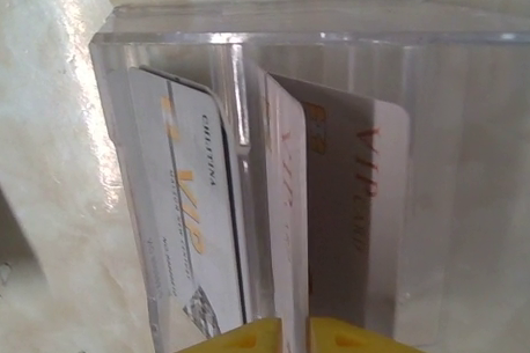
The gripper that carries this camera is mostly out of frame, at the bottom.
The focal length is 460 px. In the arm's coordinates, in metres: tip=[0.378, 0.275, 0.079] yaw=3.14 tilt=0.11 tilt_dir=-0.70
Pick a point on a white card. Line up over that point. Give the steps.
White card: at (189, 221)
Going straight down, the gripper lands at: (303, 280)
Error right in the picture ≈ -0.034 m
Error up in the picture ≈ 0.006 m
Picture right, in the arm's axes = (cos(yaw), sin(yaw)) = (cos(3.14), sin(3.14)) = (-1.000, 0.002)
Picture up, in the arm's axes = (-sin(yaw), cos(yaw)) = (-0.002, -1.000)
Move = error right × picture right + error up × picture up = -0.034 × (-1.000, 0.002) + 0.006 × (-0.002, -1.000) = (0.034, -0.006) m
Target = tip + move = (0.378, 0.275) + (0.034, -0.006) = (0.412, 0.269) m
Length of the move = √(0.034² + (-0.006)²) = 0.035 m
Lined up before moving (within 0.02 m)? 0.035 ≥ 0.02, so no
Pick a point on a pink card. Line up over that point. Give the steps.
Pink card: at (356, 221)
Going straight down, the gripper lands at: (303, 280)
Error right in the picture ≈ 0.012 m
Error up in the picture ≈ 0.021 m
Picture right, in the arm's axes = (cos(yaw), sin(yaw)) = (cos(3.14), sin(3.14)) = (-1.000, 0.002)
Picture up, in the arm's axes = (-sin(yaw), cos(yaw)) = (-0.002, -1.000)
Move = error right × picture right + error up × picture up = 0.012 × (-1.000, 0.002) + 0.021 × (-0.002, -1.000) = (-0.012, -0.021) m
Target = tip + move = (0.378, 0.275) + (-0.012, -0.021) = (0.366, 0.254) m
Length of the move = √((-0.012)² + (-0.021)²) = 0.024 m
Lined up before moving (within 0.02 m)? 0.024 ≥ 0.02, so no
